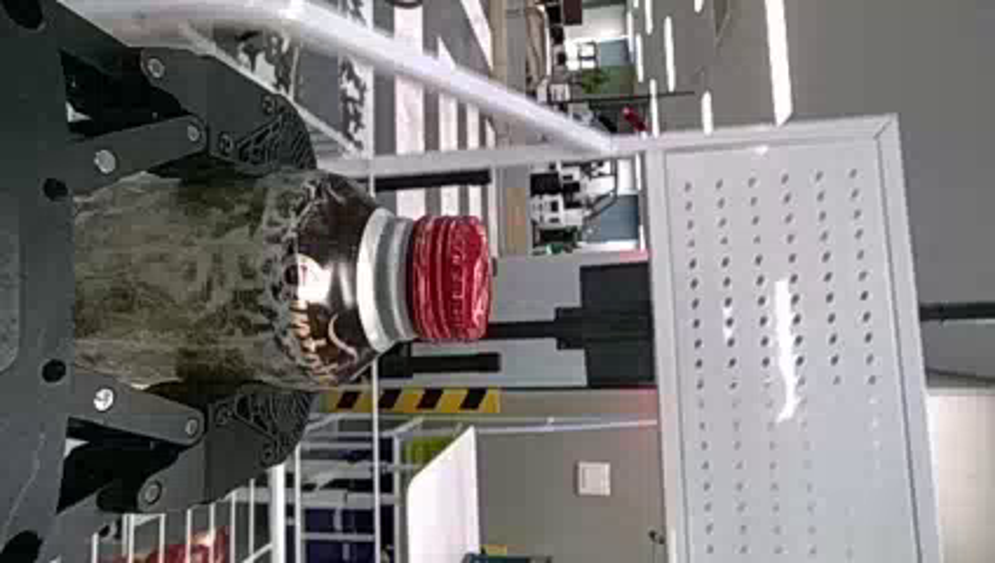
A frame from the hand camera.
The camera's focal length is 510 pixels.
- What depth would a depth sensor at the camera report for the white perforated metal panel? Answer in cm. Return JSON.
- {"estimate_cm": 39.1}
